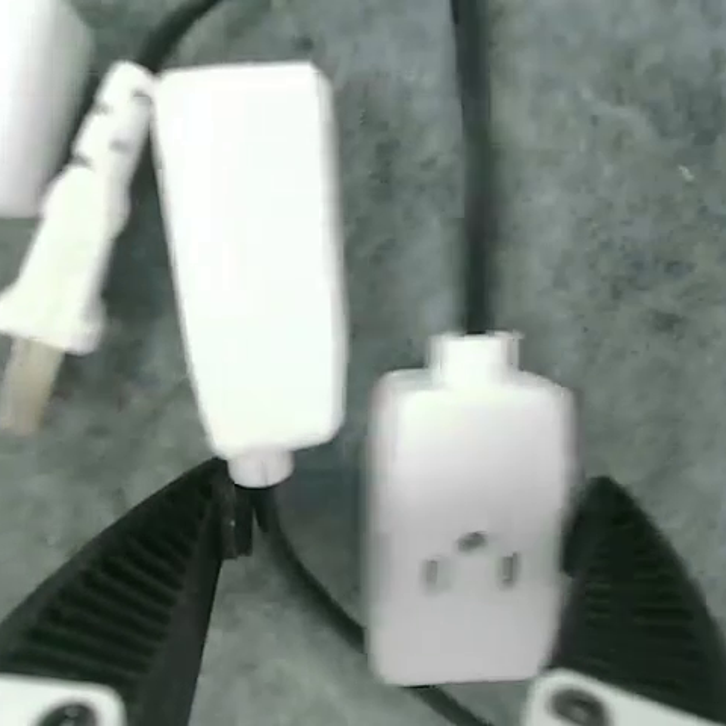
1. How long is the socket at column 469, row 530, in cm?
5.9cm
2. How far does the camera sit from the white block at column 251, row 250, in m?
0.094m
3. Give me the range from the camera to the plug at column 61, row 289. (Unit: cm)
9.7cm
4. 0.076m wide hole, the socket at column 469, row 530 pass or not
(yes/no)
yes
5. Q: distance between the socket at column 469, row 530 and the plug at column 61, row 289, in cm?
7.3cm
